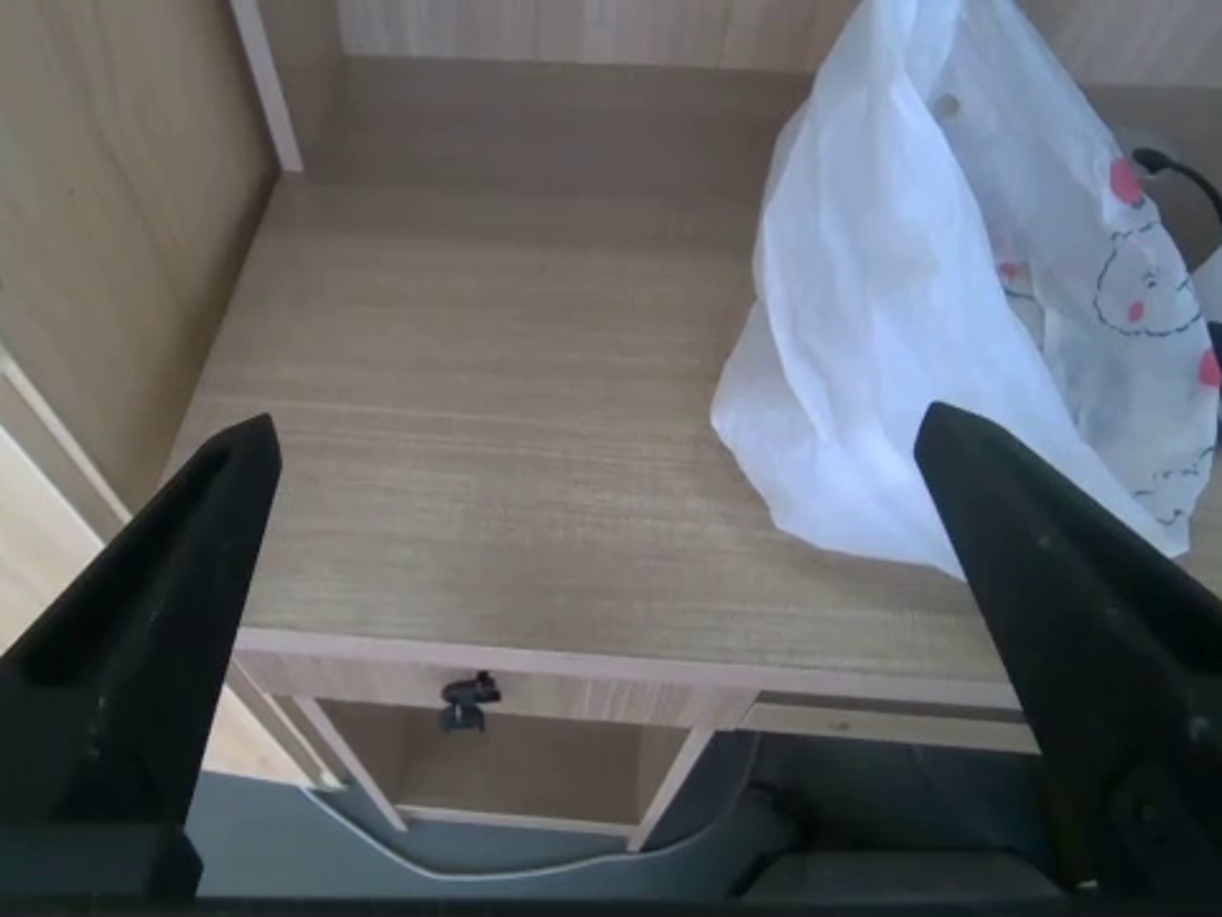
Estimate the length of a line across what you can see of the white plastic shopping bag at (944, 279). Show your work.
Real size ≈ 23.1 cm
Edges: (756, 242), (1206, 332)
Size in pixels = sqrt((1206 - 756)^2 + (332 - 242)^2) = 459 px
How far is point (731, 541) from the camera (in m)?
0.412
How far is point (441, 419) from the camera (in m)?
0.451
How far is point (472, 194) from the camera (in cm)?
55.4
